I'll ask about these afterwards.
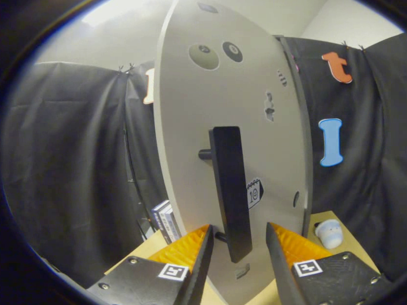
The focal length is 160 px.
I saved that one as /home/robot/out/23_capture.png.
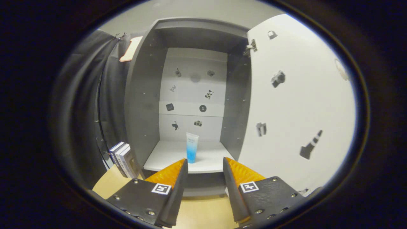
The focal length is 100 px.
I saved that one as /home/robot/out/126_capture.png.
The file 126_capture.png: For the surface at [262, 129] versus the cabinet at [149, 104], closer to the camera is the surface at [262, 129].
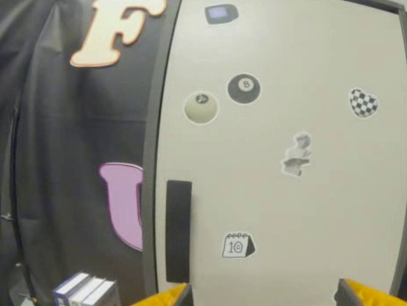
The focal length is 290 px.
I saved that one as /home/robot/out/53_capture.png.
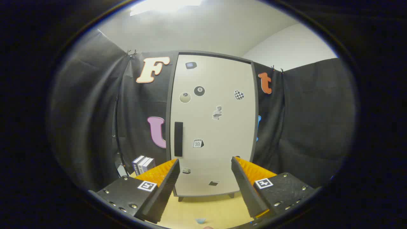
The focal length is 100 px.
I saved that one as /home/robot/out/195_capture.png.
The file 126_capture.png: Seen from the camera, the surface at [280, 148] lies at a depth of 16.8 cm.
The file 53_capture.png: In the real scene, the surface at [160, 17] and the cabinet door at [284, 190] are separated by 76.4 cm, point to point.
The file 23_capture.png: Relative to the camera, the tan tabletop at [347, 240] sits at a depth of 37.7 cm.
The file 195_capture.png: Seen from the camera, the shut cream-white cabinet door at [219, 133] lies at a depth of 39.2 cm.
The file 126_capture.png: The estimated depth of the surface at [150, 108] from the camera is 37.4 cm.
